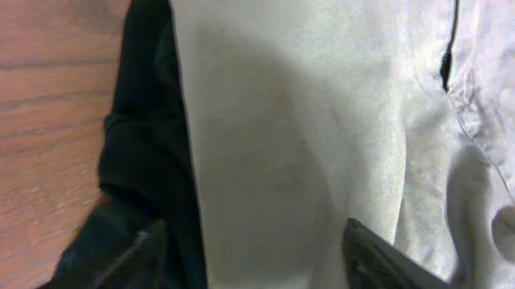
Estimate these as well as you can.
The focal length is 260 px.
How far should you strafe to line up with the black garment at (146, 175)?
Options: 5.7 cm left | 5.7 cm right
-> 5.7 cm left
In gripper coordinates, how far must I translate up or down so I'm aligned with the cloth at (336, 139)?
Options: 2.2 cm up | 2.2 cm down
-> 2.2 cm up
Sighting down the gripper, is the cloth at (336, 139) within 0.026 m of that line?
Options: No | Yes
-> No
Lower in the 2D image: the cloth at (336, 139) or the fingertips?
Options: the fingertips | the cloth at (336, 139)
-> the fingertips
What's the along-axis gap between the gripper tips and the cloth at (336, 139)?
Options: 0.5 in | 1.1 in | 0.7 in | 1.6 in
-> 1.6 in
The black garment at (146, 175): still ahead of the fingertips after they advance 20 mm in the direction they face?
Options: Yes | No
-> Yes
